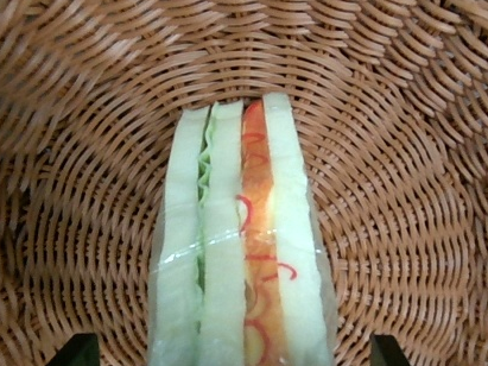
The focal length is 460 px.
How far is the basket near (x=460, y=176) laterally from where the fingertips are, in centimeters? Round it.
For the basket near (x=460, y=176): 10 cm to the right.
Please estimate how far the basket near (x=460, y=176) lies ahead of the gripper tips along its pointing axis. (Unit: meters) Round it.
0.07 m forward.
